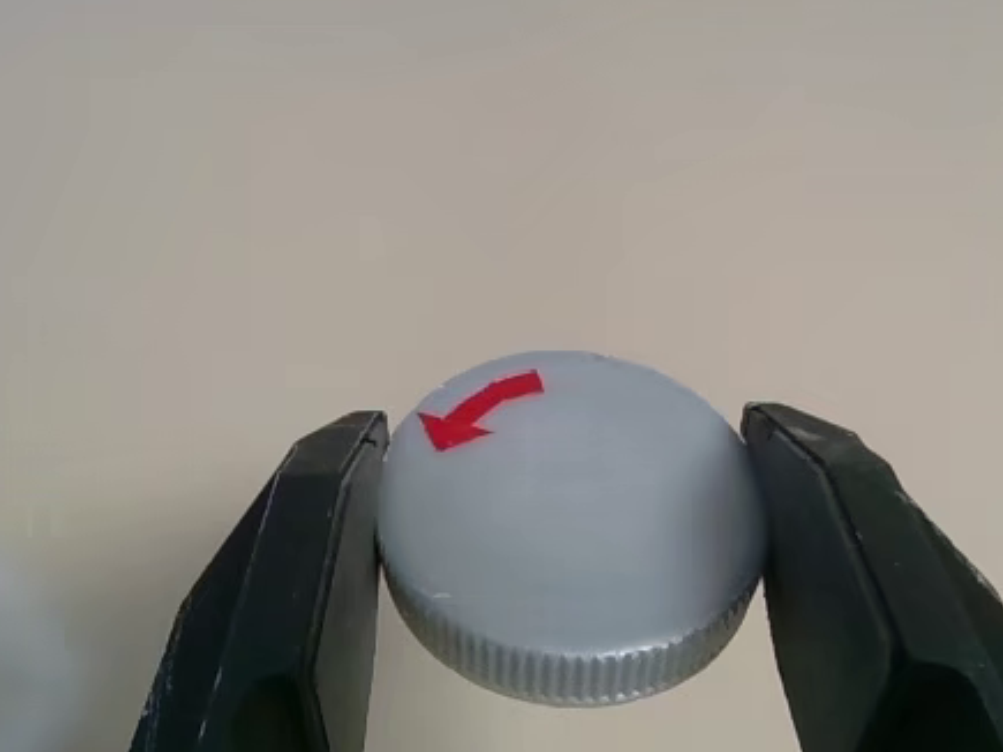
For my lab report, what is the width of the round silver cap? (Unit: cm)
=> About 4.7 cm.
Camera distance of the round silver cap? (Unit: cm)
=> About 10.9 cm.
